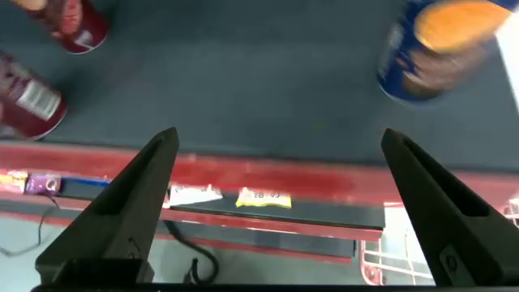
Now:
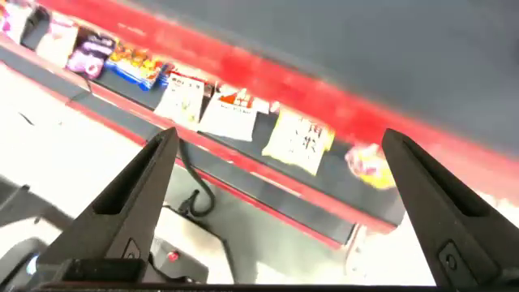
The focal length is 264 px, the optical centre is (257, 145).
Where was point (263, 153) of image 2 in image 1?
[238, 205]
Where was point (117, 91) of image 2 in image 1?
[83, 197]
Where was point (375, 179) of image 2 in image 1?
hidden
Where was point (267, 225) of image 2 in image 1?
[273, 264]
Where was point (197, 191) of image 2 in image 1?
[196, 260]
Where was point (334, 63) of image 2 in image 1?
[239, 141]
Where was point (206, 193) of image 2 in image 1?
[206, 257]
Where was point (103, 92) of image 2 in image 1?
[70, 203]
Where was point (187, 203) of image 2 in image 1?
[190, 274]
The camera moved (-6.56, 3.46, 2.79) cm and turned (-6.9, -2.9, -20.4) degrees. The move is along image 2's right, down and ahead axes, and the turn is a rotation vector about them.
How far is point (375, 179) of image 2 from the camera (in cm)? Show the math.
In image 1: hidden, so can't triangulate
Estimated depth ≈ 58.7 cm
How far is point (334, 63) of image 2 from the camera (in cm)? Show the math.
In image 1: (239, 141)
Lens distortion: small
Without the rotation = (239, 141) rotated by (6.9, 2.9, 20.4) degrees = (260, 106)
Shift in x = 260 − 334 = -74 px
Pixels from centre = 260 − 257 = 3 px
Depth = (focal length × move right − pixels from centre × move ahead) / shift = (264 × (-6.56) − 3 × 2.79) / (-74) = (-1731.84 − 8.37) / (-74) = -1740.21 / (-74) = 23.5 cm
